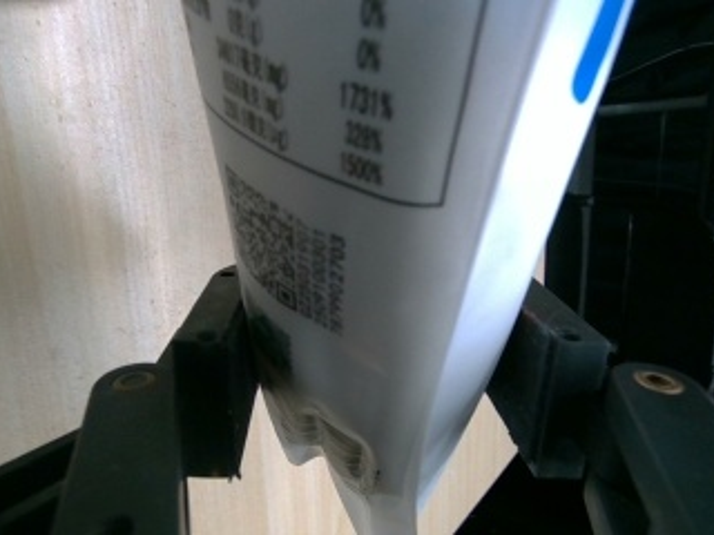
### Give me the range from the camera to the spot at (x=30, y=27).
13.5 cm or so.

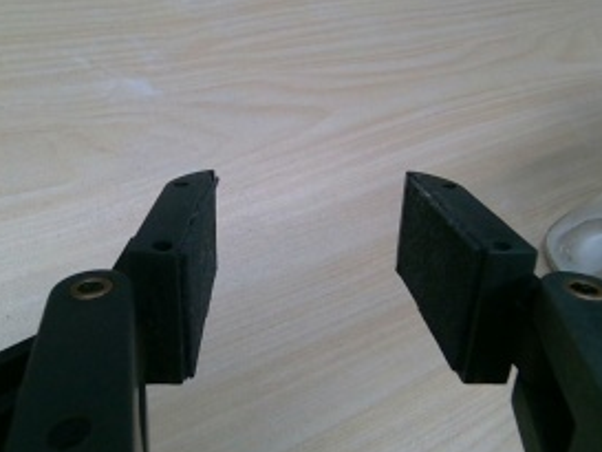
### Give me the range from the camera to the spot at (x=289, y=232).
20.4 cm or so.

